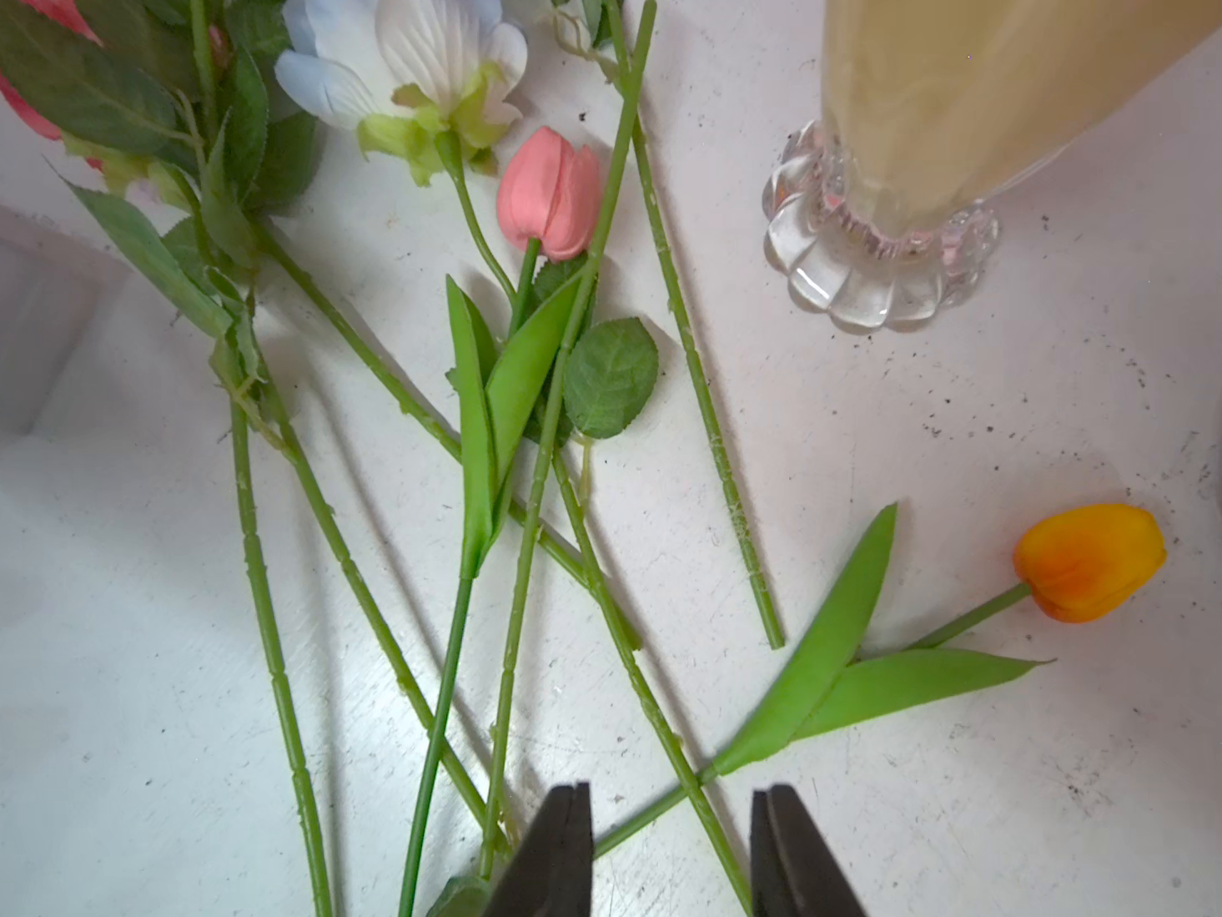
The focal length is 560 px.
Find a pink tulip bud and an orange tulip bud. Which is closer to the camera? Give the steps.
Pink tulip bud: pixel (550, 197), depth ~ 21.0 cm
Orange tulip bud: pixel (1093, 560), depth ~ 18.9 cm
Comparison: 18.9 < 21.0
Closer: orange tulip bud
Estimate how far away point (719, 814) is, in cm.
21.4
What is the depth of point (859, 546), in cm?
21.3
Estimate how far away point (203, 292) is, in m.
0.20
